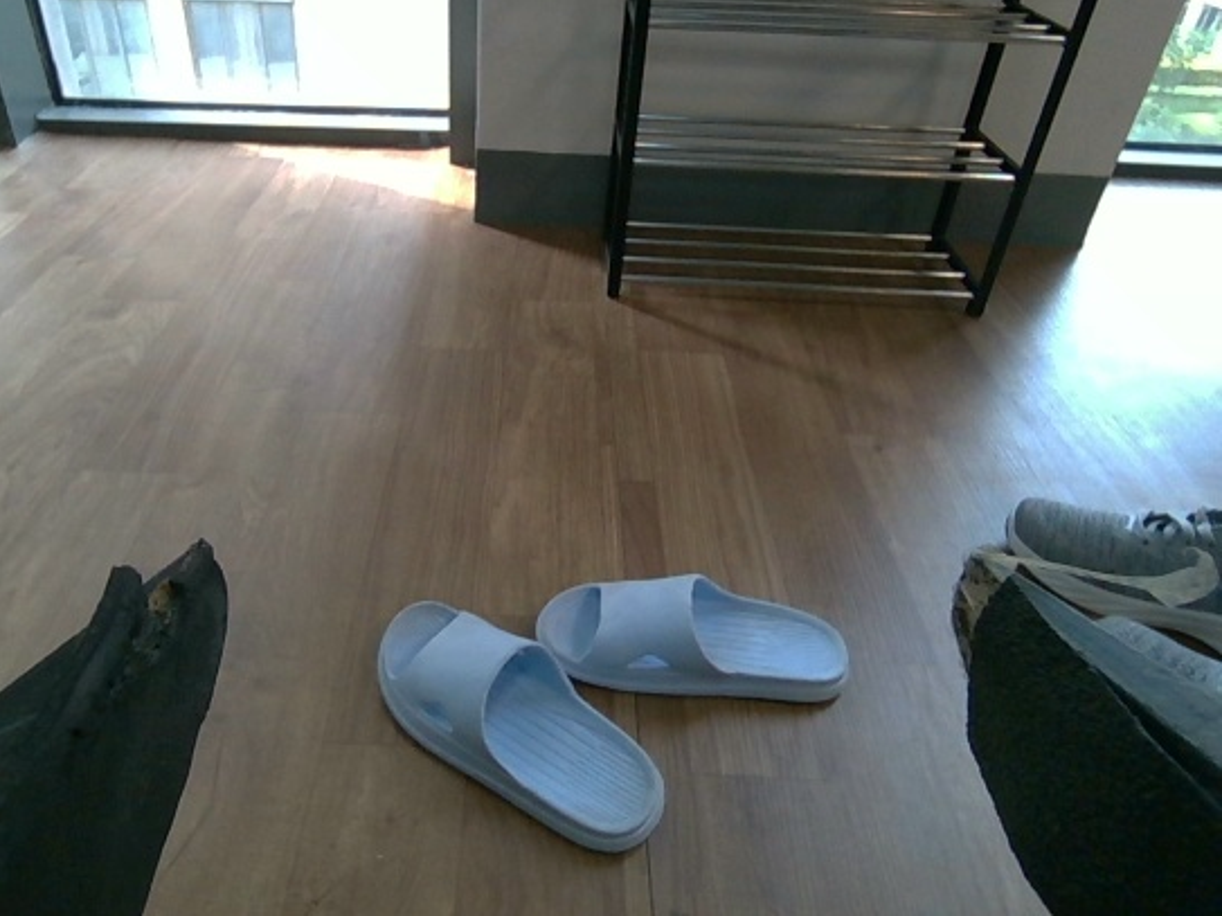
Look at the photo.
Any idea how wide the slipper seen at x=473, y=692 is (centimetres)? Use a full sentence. The physical width of the slipper seen at x=473, y=692 comes out to 9.6 cm.
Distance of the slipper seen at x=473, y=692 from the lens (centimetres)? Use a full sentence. The slipper seen at x=473, y=692 sits 61.5 cm from the camera.
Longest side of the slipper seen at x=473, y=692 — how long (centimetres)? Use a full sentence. The real-world length of the slipper seen at x=473, y=692 comes to approximately 23.2 cm.
